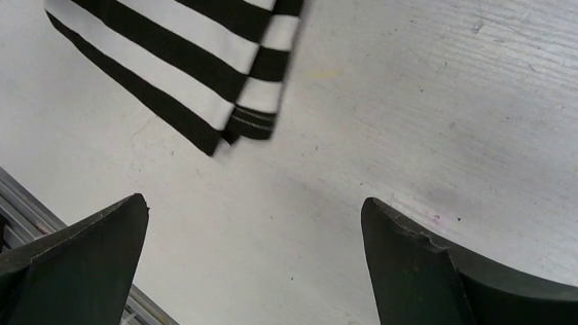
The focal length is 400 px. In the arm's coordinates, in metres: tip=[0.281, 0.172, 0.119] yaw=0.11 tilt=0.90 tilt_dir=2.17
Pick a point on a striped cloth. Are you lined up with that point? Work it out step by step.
Striped cloth: at (183, 4)
Spot straight below the gripper: (350, 172)
Error right in the picture ≈ -0.117 m
Error up in the picture ≈ 0.108 m
Picture right, in the arm's axes = (cos(yaw), sin(yaw)) = (cos(0.11), sin(0.11)) = (0.994, 0.110)
Picture up, in the arm's axes = (-sin(yaw), cos(yaw)) = (-0.110, 0.994)
Move = error right · picture right + error up · picture up = -0.117 · (0.994, 0.110) + 0.108 · (-0.110, 0.994) = (-0.128, 0.094) m
New position = tip + move = (0.281, 0.172) + (-0.128, 0.094) = (0.153, 0.266) m
Length of the move = √((-0.128)² + 0.094²) = 0.159 m
Lined up (within 0.02 m)? 0.159 ≥ 0.02, so no
